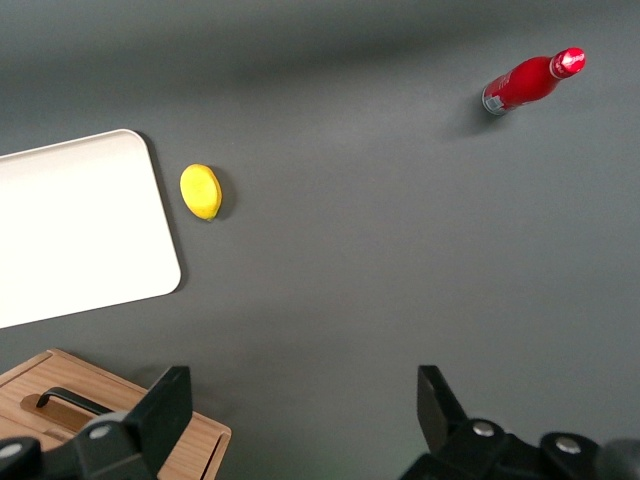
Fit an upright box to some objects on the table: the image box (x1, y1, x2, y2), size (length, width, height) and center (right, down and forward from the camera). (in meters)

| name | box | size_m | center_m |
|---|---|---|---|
| red bottle | [482, 47, 586, 115] | [0.042, 0.040, 0.205] | [0.251, -0.193, 0.489] |
| yellow lemon | [180, 164, 222, 221] | [0.081, 0.053, 0.041] | [-0.179, -0.073, 0.596] |

